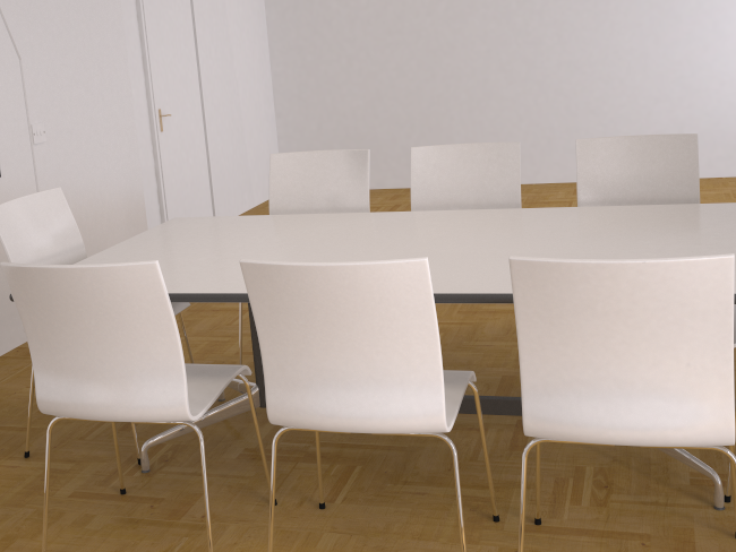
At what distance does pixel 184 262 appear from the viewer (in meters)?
3.42

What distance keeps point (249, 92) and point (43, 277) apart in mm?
6139

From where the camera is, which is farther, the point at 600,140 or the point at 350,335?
the point at 600,140

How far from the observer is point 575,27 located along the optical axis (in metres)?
8.25

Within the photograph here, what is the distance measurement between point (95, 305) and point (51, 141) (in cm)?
304

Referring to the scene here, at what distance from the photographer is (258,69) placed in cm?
874

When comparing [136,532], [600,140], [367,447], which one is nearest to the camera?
[136,532]

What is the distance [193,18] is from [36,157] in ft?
8.45

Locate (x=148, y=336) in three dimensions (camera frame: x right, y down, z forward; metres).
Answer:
(-0.58, 0.16, 2.66)

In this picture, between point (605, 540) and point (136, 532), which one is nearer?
point (605, 540)

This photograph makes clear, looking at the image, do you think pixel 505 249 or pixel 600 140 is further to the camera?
pixel 600 140

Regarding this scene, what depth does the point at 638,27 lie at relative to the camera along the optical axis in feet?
26.7

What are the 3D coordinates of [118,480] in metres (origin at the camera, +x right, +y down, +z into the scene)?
(-0.86, 0.70, 3.49)

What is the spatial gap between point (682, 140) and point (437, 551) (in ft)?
6.79

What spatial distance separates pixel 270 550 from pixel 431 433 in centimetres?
56

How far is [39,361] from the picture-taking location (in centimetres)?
280

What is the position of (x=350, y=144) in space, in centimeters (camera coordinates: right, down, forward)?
(-16, -119, 901)

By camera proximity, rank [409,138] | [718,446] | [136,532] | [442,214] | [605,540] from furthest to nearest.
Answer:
[409,138]
[442,214]
[136,532]
[605,540]
[718,446]

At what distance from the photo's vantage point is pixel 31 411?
3.68m

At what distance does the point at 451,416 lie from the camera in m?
2.64

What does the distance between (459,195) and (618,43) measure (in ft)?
14.7

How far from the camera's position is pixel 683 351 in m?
2.30

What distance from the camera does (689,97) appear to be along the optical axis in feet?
26.8
